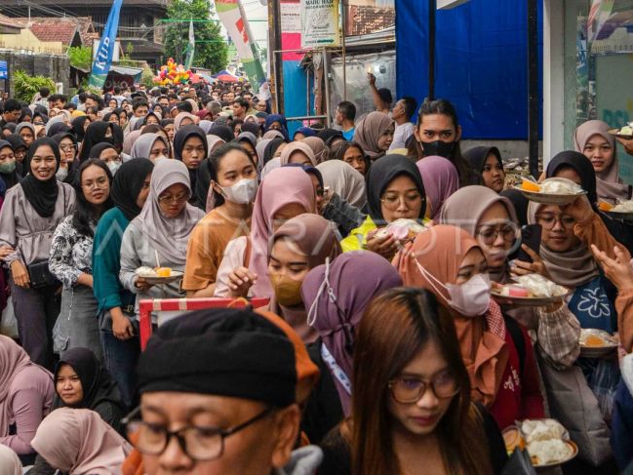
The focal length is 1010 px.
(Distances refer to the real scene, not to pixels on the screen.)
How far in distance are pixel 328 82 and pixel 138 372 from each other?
1346 centimetres

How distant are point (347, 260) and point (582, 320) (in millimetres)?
1581

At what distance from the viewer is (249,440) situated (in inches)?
79.5

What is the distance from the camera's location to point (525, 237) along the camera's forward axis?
15.5ft

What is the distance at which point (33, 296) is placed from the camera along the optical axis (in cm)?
715

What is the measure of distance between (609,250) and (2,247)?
432cm

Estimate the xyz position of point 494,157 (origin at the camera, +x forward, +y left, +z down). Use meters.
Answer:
(6.78, -1.18, -0.53)

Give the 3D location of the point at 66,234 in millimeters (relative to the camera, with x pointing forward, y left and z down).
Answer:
(6686, 1649, -19)

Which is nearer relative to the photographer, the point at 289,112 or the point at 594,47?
the point at 594,47

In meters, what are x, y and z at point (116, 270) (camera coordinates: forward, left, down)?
(6.11, 1.21, 0.20)

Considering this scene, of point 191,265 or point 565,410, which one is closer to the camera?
point 565,410

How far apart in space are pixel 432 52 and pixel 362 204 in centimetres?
310

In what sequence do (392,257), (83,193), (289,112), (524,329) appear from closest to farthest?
(524,329), (392,257), (83,193), (289,112)

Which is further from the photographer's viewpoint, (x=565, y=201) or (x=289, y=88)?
(x=289, y=88)

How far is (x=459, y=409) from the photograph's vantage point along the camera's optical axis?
278cm

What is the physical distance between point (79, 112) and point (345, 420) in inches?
635

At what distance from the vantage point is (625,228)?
5.67 meters

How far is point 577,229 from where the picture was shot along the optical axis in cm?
470

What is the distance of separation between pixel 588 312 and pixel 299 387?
2.63 metres

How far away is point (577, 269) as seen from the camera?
4.65 meters

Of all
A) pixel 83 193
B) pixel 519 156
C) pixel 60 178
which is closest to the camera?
pixel 83 193

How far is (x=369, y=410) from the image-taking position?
2.71 m

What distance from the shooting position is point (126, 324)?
5.98m
